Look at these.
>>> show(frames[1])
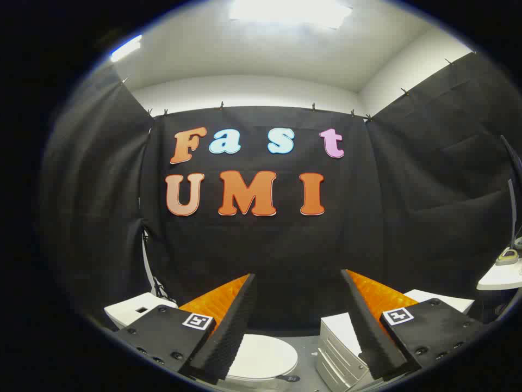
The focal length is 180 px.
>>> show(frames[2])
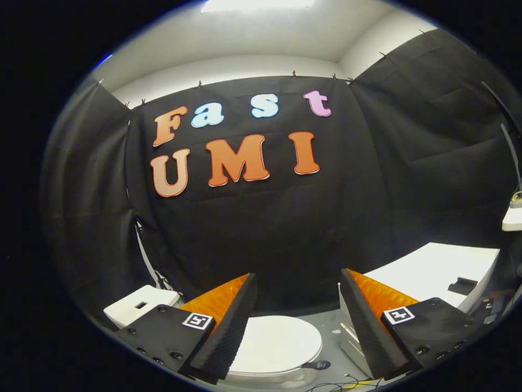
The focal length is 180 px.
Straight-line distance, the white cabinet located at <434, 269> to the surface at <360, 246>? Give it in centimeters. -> About 75.4 cm, straight-line.
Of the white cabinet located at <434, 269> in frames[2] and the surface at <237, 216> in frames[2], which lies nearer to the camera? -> It looks like the white cabinet located at <434, 269> in frames[2] is nearer.
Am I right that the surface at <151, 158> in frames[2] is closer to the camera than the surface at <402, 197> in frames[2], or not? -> nope
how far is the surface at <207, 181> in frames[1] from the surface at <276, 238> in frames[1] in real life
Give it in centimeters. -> roughly 65.5 cm
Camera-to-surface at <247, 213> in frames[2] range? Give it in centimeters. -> It's 109.8 cm away.
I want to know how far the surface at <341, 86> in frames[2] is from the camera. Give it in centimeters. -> 121.5 cm, roughly.
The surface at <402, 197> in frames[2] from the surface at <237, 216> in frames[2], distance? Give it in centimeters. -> About 111.1 cm, straight-line.
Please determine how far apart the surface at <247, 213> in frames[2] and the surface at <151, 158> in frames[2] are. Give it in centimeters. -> They're about 90.2 cm apart.
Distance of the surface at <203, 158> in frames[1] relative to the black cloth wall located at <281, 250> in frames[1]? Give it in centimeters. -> I get 94.8 cm.
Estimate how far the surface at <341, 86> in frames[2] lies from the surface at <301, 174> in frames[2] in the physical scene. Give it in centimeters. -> Approximately 110.1 cm.
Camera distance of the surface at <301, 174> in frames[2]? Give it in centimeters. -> 110.3 cm, roughly.
